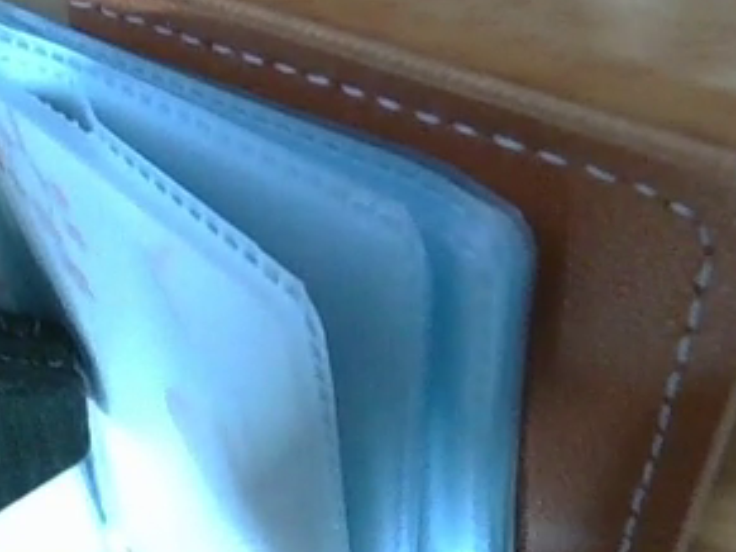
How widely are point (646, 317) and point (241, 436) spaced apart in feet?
0.12

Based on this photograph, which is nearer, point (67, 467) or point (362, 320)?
point (362, 320)

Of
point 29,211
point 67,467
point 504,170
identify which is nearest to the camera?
point 504,170

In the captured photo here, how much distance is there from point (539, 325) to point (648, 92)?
19 millimetres

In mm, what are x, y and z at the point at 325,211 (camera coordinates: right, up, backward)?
(-3, 4, -68)

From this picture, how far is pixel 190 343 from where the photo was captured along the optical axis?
0.09m

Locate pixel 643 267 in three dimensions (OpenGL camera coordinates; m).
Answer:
(0.017, 0.000, -0.064)

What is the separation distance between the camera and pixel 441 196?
0.210 ft

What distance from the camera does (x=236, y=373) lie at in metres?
0.08

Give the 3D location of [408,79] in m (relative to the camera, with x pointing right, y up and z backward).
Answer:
(0.003, 0.013, -0.067)

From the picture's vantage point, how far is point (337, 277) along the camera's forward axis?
0.229 ft

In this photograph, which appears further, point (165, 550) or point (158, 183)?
point (165, 550)

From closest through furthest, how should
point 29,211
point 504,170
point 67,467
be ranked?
point 504,170
point 29,211
point 67,467

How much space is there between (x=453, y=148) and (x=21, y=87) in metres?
0.04

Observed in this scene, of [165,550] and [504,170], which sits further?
[165,550]

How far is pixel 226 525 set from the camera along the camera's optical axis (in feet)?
0.33

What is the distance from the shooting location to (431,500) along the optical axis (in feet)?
0.27

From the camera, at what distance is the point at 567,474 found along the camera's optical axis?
77 millimetres

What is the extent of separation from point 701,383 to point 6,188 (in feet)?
0.23

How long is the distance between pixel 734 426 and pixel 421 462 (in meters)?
0.02

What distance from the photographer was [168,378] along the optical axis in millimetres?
94

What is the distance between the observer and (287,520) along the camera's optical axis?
8.9cm
